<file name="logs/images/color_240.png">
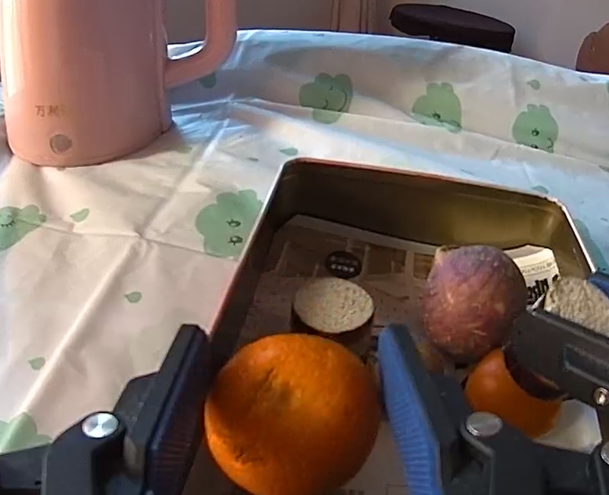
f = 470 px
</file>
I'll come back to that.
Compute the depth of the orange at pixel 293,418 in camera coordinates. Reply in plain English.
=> The camera is 104 mm from the orange at pixel 293,418.
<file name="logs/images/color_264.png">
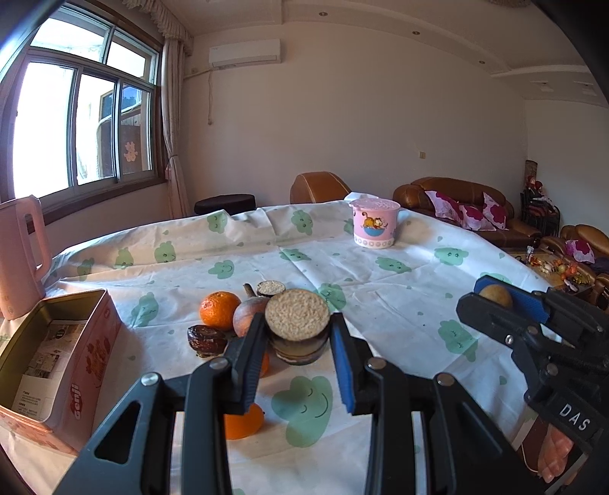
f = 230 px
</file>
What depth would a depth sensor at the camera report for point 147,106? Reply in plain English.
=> Looks like 1549 mm.
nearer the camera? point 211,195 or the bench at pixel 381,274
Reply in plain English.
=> The bench at pixel 381,274, I think.
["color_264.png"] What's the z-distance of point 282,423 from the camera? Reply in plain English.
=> Looks like 136 mm.
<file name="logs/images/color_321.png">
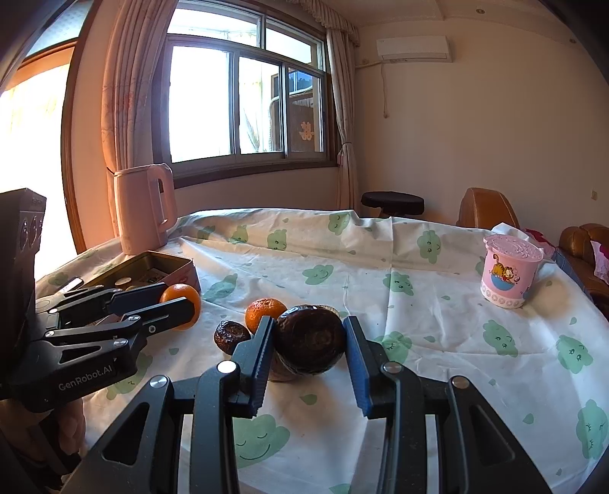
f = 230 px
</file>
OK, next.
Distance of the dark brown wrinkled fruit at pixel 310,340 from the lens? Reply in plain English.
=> 107 mm, roughly.
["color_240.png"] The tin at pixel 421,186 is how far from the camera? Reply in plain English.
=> About 230 mm.
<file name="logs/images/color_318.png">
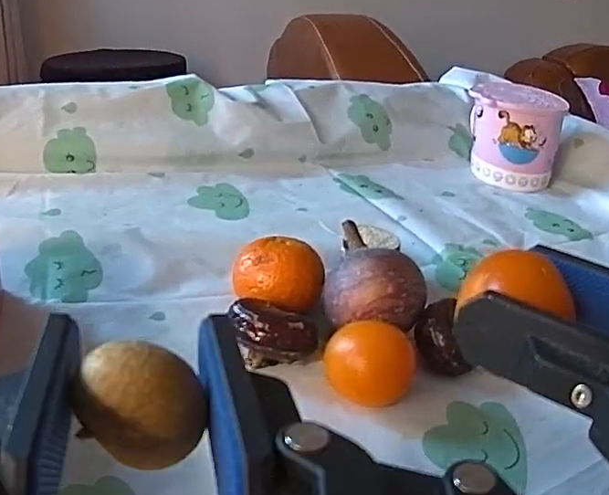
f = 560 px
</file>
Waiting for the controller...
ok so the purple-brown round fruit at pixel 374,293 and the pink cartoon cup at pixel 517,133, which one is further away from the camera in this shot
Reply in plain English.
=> That would be the pink cartoon cup.
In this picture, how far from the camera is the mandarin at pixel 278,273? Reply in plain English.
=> Around 266 mm.
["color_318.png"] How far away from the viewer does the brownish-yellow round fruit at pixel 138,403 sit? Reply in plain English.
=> Somewhere near 93 mm.
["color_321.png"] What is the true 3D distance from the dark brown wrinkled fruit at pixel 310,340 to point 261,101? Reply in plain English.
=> Looks like 1980 mm.
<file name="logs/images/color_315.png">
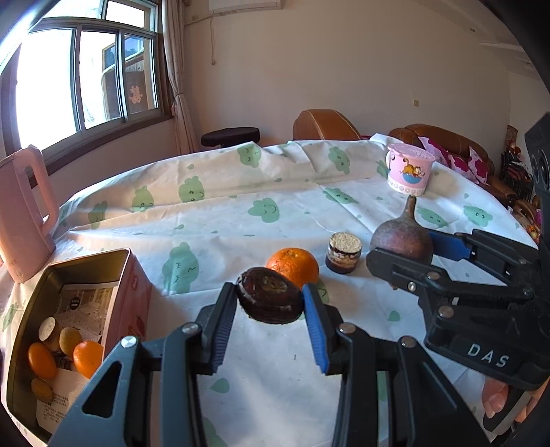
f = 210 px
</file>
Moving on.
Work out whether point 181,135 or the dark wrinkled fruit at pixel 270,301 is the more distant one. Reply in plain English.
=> Point 181,135 is the more distant one.
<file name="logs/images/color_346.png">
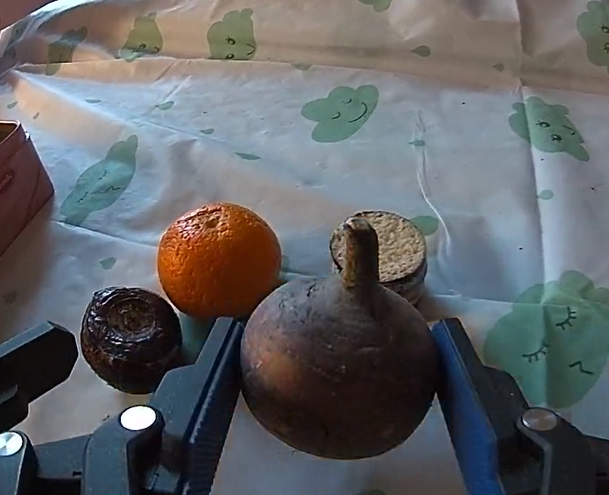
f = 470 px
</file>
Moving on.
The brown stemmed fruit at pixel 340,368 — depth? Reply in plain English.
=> About 94 mm.
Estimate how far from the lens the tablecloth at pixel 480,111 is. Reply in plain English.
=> 254 mm from the camera.
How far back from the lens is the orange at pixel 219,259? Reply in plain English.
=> It's roughly 156 mm from the lens.
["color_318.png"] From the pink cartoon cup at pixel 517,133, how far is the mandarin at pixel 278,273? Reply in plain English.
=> ~322 mm
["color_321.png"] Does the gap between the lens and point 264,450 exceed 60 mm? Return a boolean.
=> true
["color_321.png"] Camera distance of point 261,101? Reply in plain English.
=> Depth: 1530 mm.
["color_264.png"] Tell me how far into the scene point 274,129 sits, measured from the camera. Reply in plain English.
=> Looks like 2202 mm.
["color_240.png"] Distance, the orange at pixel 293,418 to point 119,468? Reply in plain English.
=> That's roughly 45 mm.
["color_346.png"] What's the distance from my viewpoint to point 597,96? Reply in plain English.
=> Roughly 253 mm.
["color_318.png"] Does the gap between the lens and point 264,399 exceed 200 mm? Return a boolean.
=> false
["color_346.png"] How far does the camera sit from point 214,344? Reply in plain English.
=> Roughly 108 mm from the viewpoint.
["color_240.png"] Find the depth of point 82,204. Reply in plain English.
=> I'd estimate 264 mm.
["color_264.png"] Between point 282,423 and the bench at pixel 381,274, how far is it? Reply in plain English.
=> 263 mm
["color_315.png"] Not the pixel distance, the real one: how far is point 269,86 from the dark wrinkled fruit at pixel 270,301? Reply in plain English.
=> About 2470 mm, straight-line.
